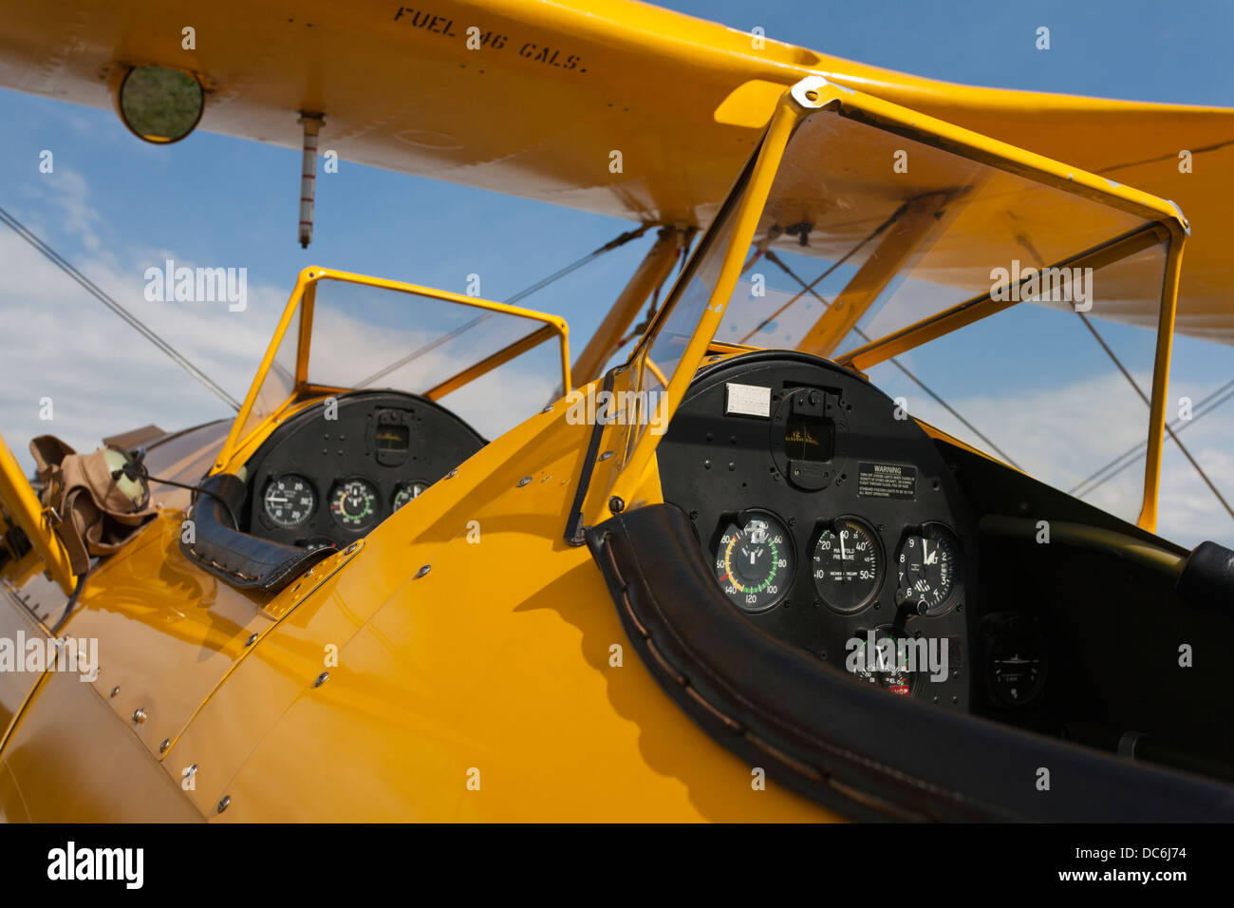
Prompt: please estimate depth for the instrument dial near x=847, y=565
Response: About 95.1cm.

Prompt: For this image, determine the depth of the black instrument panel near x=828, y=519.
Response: It's 94.5cm away.

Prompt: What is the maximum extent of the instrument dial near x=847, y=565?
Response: It comes to about 8.3cm.

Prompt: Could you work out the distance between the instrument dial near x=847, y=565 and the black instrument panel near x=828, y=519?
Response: Close to 4.4cm.

